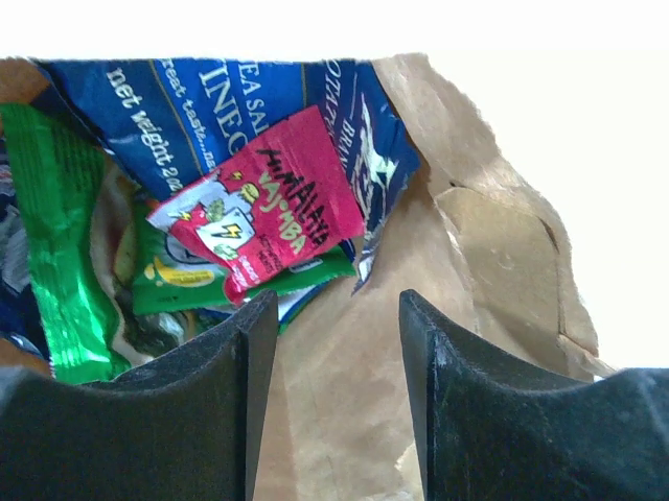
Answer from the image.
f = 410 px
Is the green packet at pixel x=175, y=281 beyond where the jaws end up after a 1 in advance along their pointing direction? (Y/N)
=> Y
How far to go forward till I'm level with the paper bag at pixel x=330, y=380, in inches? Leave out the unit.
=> 0.6
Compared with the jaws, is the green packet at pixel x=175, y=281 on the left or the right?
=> left
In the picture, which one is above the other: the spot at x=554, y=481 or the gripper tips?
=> the gripper tips
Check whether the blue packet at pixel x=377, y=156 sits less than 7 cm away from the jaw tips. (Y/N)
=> Y
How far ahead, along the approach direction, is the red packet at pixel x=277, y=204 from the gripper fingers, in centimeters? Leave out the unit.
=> 8.4
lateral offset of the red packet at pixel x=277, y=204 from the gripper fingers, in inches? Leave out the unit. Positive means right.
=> -1.3
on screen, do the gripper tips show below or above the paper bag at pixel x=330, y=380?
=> above
